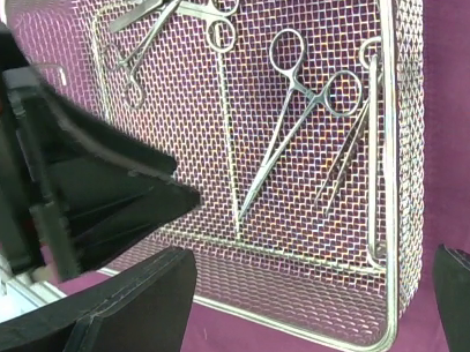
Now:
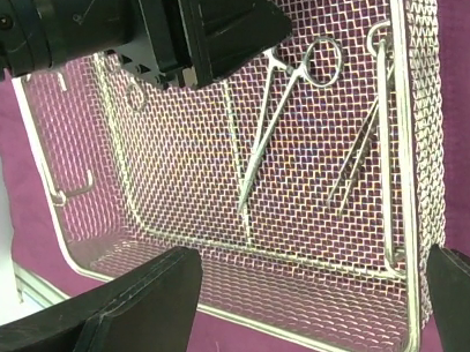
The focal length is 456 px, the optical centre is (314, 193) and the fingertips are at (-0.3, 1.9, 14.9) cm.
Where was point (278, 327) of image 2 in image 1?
[265, 316]
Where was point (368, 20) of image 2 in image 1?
[360, 34]
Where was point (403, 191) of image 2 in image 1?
[387, 192]
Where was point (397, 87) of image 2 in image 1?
[385, 96]
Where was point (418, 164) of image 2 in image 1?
[401, 167]
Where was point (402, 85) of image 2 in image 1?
[389, 96]
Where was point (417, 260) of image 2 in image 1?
[397, 255]
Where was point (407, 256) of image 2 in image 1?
[387, 253]
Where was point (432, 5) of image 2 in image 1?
[418, 24]
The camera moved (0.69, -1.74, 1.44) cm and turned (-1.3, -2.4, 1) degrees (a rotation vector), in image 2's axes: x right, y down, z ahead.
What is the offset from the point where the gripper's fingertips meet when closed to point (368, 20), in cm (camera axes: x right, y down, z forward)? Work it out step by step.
Same point in image 1: (360, 34)
Lens distortion: small
Corrected for the turn = (360, 34) rotated by (1.3, 2.4, -1) degrees = (377, 21)
Parallax in x = 377 - 368 = 9 px, too small to triangulate
Depth ~ 26.2 cm
Right of the camera = (x - centre x) * depth / focal length = (368 - 314) * 26.2 / 456 = 3.1 cm
Down from the camera = (y - centre y) * depth / focal length = (20 - 193) * 26.2 / 456 = -9.9 cm
From the fingertips = (right, down, depth) - fingertips = (3.1, -9.9, 26.2) - (-0.3, 1.9, 14.9) = (3.4, -11.8, 11.3) cm
Would closing now pinch that exact spot? no
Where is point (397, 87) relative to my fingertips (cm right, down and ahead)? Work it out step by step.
Same point in image 1: (385, 96)
Lens distortion: small
Corrected for the turn = (385, 96) rotated by (1.3, 2.4, -1) degrees = (403, 83)
Parallax in x = 403 - 397 = 6 px, too small to triangulate
Depth ~ 19.9 cm
Right of the camera = (x - centre x) * depth / focal length = (397 - 314) * 19.9 / 456 = 3.6 cm
Down from the camera = (y - centre y) * depth / focal length = (87 - 193) * 19.9 / 456 = -4.6 cm
From the fingertips = (right, down, depth) - fingertips = (3.6, -4.6, 19.9) - (-0.3, 1.9, 14.9) = (3.9, -6.5, 5.0) cm
Would closing now pinch that exact spot? no
